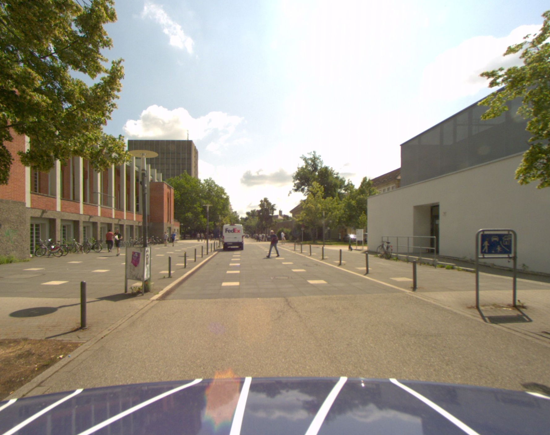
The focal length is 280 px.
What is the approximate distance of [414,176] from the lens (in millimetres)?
20868

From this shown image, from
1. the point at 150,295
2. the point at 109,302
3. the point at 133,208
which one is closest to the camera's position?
the point at 109,302

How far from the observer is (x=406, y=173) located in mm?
21832

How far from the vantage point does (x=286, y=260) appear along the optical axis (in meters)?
17.5

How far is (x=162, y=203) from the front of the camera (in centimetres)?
3982

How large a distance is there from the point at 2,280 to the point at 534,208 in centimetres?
1898

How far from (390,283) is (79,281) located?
417 inches

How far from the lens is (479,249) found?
594 cm

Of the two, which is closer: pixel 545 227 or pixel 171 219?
pixel 545 227

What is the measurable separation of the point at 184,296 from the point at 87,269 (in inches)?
305

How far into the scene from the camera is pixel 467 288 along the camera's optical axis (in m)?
8.64

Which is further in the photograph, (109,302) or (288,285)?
(288,285)

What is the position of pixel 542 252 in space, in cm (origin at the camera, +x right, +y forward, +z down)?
(916, 1064, 124)

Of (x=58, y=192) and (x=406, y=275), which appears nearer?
(x=406, y=275)

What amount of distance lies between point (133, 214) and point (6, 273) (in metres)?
23.8

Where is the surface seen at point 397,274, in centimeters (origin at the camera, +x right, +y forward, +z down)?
(471, 1147, 226)

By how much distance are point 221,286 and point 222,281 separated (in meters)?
1.05

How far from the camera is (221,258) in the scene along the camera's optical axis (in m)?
19.1

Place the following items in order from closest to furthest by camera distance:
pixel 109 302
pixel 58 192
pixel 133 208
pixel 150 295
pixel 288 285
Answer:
pixel 109 302
pixel 150 295
pixel 288 285
pixel 58 192
pixel 133 208

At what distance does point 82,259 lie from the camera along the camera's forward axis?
16.2m

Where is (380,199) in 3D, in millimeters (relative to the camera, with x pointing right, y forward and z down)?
(7748, 22140, -1281)

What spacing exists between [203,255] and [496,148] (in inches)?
725

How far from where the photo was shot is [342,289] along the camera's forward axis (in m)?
8.49
